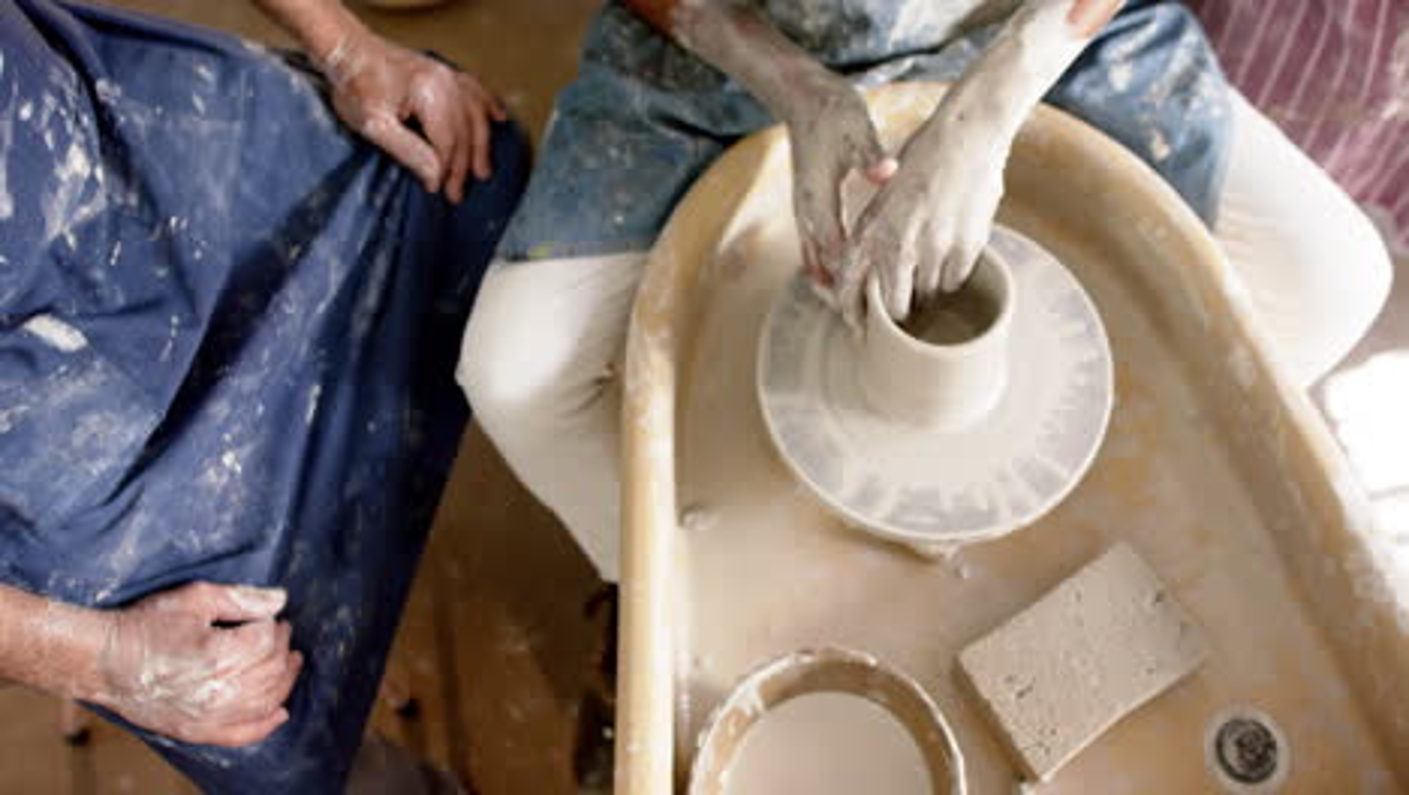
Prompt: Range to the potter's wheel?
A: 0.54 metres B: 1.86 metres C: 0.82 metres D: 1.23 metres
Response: D

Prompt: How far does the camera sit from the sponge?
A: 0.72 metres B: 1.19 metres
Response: B

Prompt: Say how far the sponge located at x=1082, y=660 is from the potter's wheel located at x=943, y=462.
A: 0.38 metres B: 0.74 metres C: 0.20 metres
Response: C

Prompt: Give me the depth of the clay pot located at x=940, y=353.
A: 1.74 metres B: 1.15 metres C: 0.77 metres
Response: B

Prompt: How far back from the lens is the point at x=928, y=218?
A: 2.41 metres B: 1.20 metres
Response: B

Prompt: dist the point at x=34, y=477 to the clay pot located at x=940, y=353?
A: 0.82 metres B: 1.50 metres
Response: A

